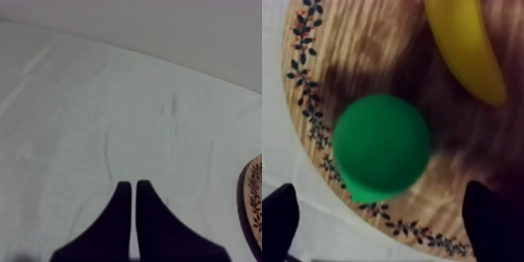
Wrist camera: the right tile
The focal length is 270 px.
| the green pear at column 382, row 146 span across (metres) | 0.06 |
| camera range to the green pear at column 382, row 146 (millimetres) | 153 |
